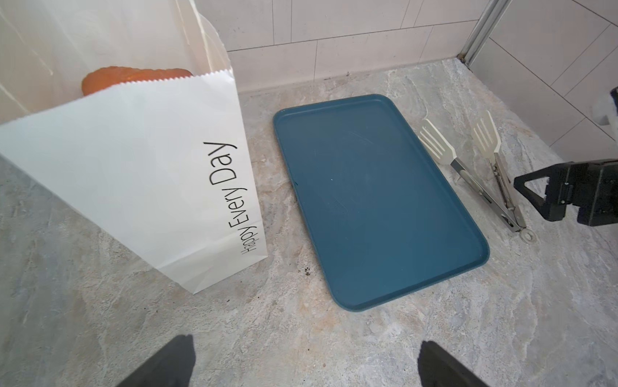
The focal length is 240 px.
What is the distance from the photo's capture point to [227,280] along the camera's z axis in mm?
340

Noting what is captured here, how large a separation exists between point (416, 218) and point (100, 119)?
0.41 metres

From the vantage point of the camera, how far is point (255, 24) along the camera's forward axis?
482 mm

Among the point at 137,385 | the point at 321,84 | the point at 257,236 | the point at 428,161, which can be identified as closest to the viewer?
the point at 137,385

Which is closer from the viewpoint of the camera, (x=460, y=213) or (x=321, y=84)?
(x=460, y=213)

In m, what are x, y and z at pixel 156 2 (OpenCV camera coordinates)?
(-0.146, -0.171, 0.243)

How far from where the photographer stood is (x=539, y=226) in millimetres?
432

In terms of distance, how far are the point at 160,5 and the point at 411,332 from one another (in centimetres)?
45.3

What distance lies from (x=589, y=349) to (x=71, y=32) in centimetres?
70.7

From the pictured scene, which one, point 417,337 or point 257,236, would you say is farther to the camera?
point 417,337

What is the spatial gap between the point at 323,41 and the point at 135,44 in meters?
0.40

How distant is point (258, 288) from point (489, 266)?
1.181 feet

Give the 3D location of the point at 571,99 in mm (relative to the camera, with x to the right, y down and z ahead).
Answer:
(572, -190, 547)

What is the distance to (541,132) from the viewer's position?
61.0 cm

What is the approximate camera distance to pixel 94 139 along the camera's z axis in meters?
0.13

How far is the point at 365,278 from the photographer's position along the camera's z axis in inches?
13.90

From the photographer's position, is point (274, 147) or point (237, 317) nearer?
point (237, 317)

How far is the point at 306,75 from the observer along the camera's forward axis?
0.60m

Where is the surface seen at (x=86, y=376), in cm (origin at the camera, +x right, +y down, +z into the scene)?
(-25.6, 19.7, 27.0)

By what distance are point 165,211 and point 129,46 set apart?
18.9cm

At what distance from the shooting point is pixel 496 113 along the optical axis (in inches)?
22.99

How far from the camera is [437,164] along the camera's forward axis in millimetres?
487

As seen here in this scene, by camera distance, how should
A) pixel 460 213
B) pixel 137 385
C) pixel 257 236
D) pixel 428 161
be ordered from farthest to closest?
pixel 428 161
pixel 460 213
pixel 257 236
pixel 137 385
